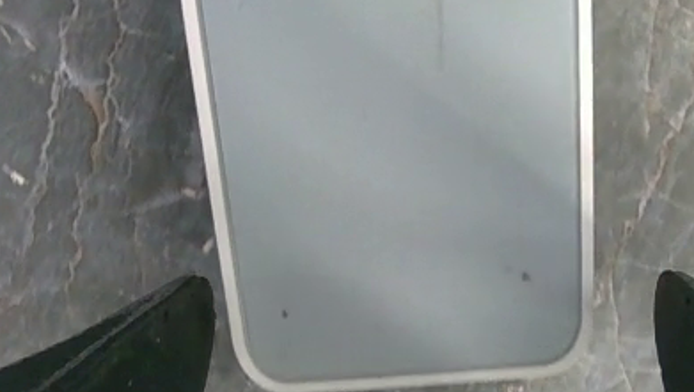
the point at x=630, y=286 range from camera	17 centimetres.
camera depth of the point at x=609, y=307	17 centimetres.
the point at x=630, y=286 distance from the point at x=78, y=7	13 centimetres.
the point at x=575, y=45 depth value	13 centimetres.
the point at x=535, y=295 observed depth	14 centimetres.
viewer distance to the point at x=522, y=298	14 centimetres.
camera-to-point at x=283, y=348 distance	15 centimetres.
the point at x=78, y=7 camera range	16 centimetres.
